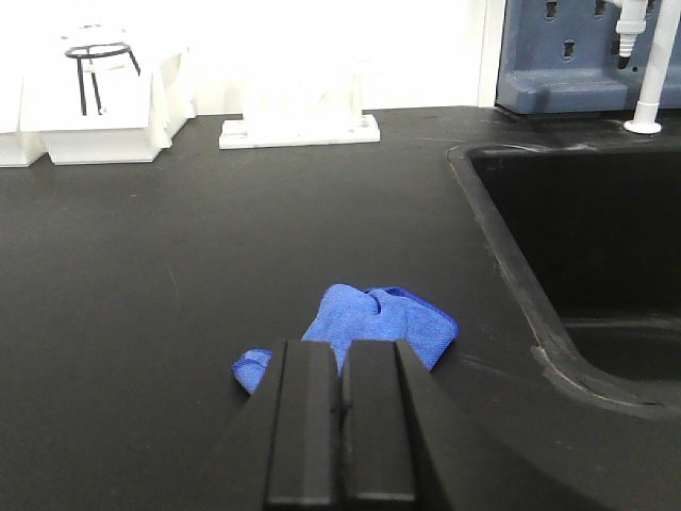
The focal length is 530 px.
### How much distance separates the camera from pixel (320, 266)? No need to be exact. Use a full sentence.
Pixel (320, 266) lies at roughly 18 inches from the camera.

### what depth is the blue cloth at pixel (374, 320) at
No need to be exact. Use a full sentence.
The depth of the blue cloth at pixel (374, 320) is 12 inches.

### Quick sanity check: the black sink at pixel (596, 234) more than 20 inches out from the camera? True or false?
True

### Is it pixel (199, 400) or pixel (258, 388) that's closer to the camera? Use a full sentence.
Out of pixel (199, 400) and pixel (258, 388), closest to the camera is pixel (258, 388).

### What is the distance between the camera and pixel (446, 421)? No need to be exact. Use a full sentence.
The distance between the lens and pixel (446, 421) is 3 inches.

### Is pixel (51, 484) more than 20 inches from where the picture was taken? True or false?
False

